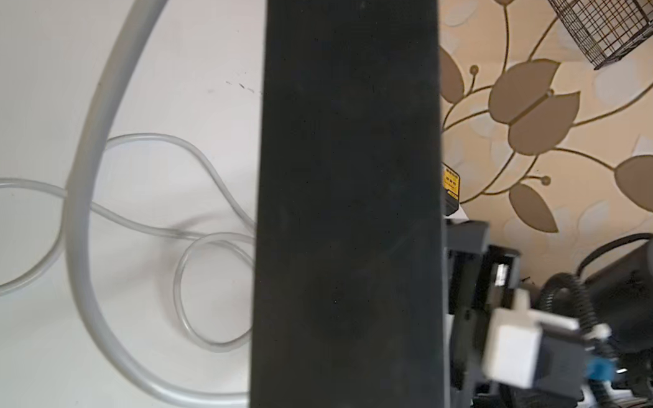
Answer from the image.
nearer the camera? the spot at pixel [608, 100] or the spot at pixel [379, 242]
the spot at pixel [379, 242]
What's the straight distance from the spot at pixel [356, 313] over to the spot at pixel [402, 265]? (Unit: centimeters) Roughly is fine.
1 centimetre
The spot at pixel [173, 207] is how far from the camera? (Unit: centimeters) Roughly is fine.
47 centimetres
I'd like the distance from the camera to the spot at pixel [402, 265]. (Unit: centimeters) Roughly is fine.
7 centimetres
